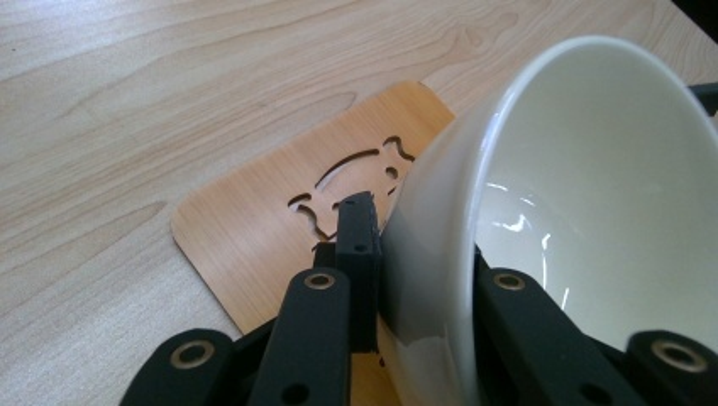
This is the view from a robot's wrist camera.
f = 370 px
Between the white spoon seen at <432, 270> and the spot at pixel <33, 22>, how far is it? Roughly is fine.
I'd need a view that shows the white spoon, and this one doesn't.

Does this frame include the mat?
yes

